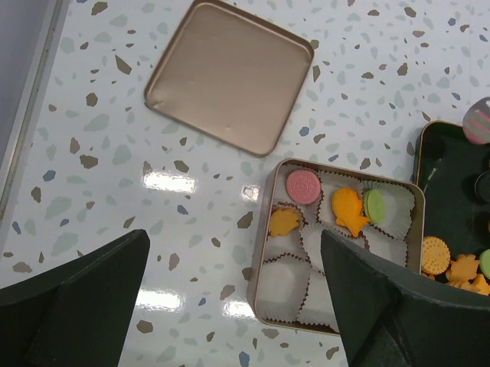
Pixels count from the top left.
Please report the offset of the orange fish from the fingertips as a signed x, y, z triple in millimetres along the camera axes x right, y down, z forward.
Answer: 128, -3, 223
